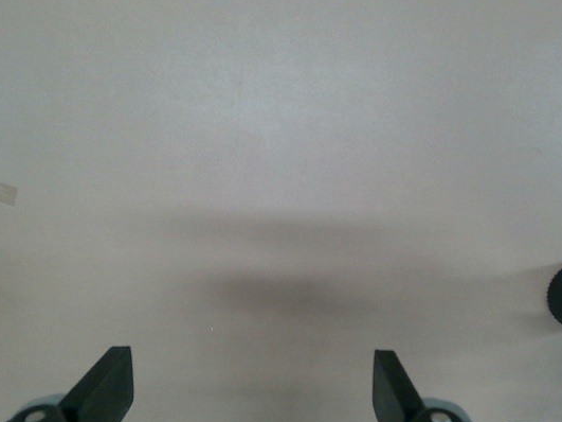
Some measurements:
**Question:** The spot at pixel (211, 380) nearer to the lens than the spot at pixel (71, 417)?
**Answer:** No

**Question:** Now find how far the spot at pixel (211, 380) is from the spot at pixel (168, 419). Reply in plain English.
**Answer:** The vector from the spot at pixel (168, 419) to the spot at pixel (211, 380) has a length of 0.081 m.

**Question:** Camera-to-spot at pixel (168, 419) range? Reply in plain English.
**Answer:** Along the camera's viewing axis, the spot at pixel (168, 419) is 0.544 m out.

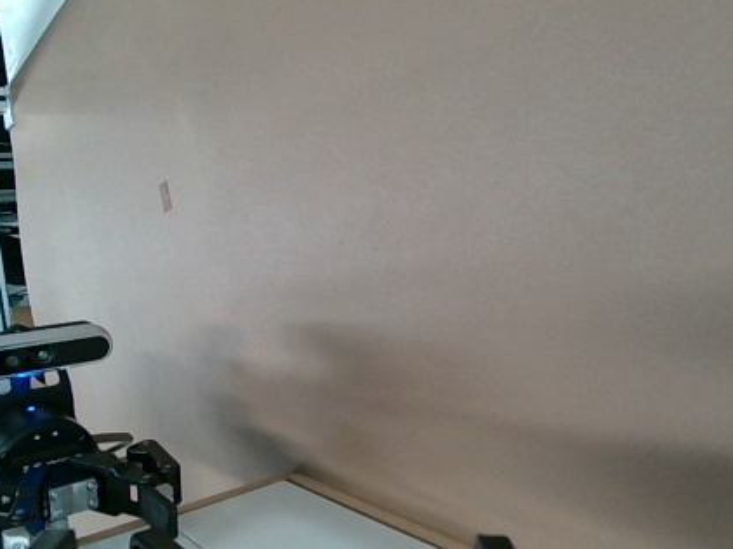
**Question:** The spot at pixel (549, 112) nearer to the lens than the spot at pixel (278, 496)?
**Answer:** Yes

**Question:** Now find how far the spot at pixel (549, 112) is from the spot at pixel (718, 365). Reply in plain English.
**Answer:** The vector from the spot at pixel (718, 365) to the spot at pixel (549, 112) has a length of 0.127 m.

**Question:** Camera-to-spot at pixel (718, 365) range? Reply in plain English.
**Answer:** Along the camera's viewing axis, the spot at pixel (718, 365) is 0.260 m out.

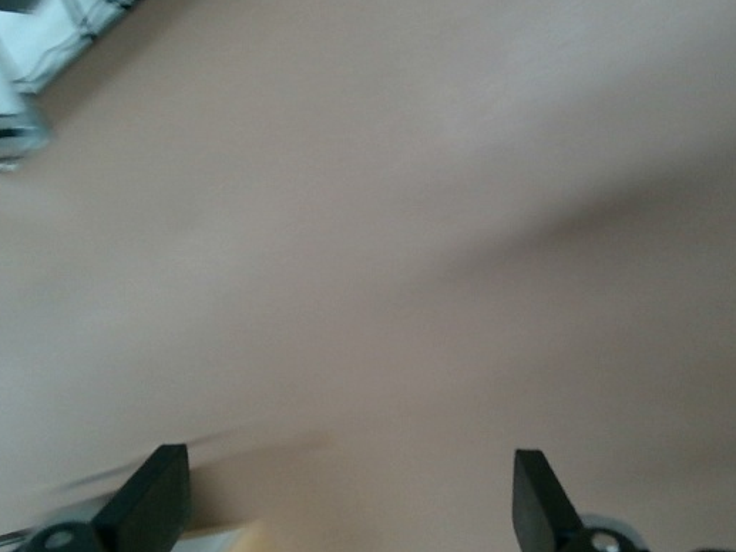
**Question:** The spot at pixel (639, 286) nearer to the lens than the spot at pixel (33, 131)?
**Answer:** Yes

**Question:** Now find how far the spot at pixel (639, 286) is from the spot at pixel (645, 209). Reply in plain English.
**Answer:** The vector from the spot at pixel (645, 209) to the spot at pixel (639, 286) has a length of 0.061 m.

**Question:** Camera-to-spot at pixel (276, 465) range? Reply in plain English.
**Answer:** Along the camera's viewing axis, the spot at pixel (276, 465) is 0.624 m out.

